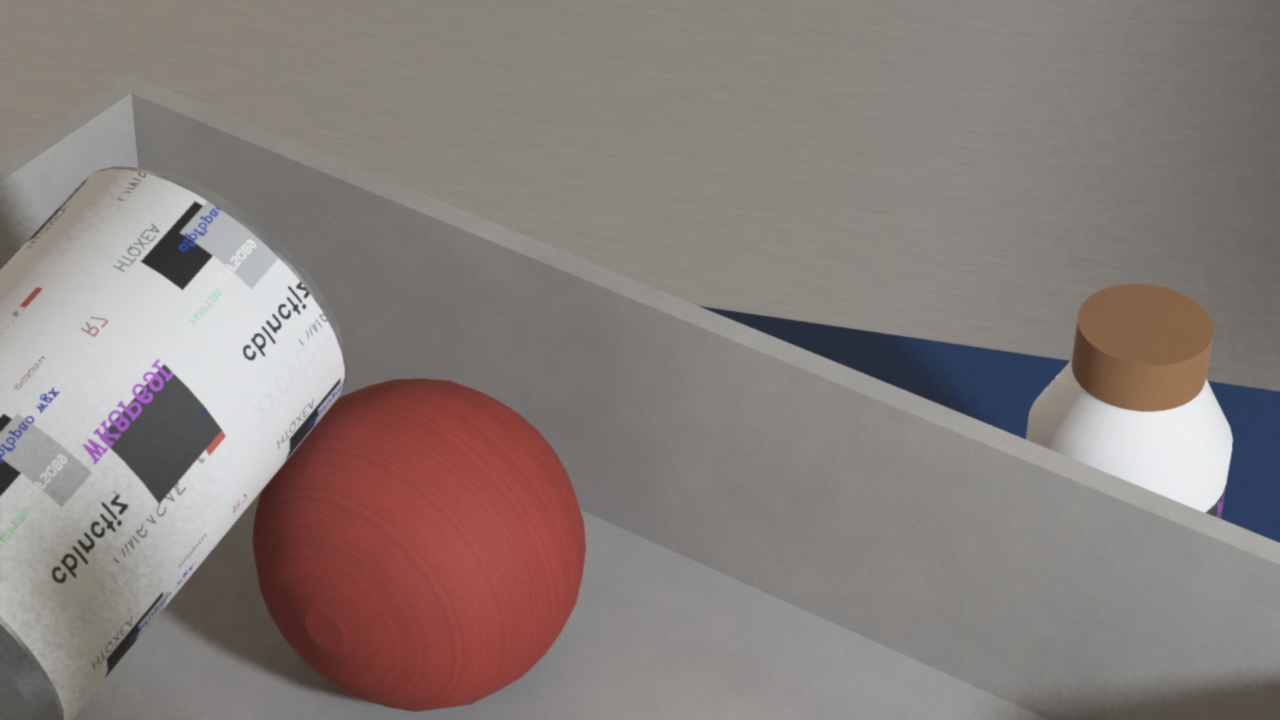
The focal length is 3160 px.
Tell me the distance from the viewpoint to the point at (1186, 274). I need it in centimetres. No need to be exact. Answer in JSON.
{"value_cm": 198}
distance from camera to the point at (965, 193) in centimetres? No need to be exact. Answer in JSON.
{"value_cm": 205}
Can you tell how far the point at (201, 129) is from the camera in centimetres? No need to be exact. Answer in JSON.
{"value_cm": 80}
How far from the camera would you say the point at (710, 665) is in centimetres? No need to be exact. Answer in JSON.
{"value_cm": 75}
I need to know: is the point at (779, 566) over 100 centimeters from the camera? Answer in JSON.
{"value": false}
For this image, determine the depth of the point at (950, 630). I need it in centimetres. No need to be exact. Answer in JSON.
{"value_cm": 74}
At what distance from the camera does the point at (411, 224) appear in centimetres? No need to be exact. Answer in JSON.
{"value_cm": 77}
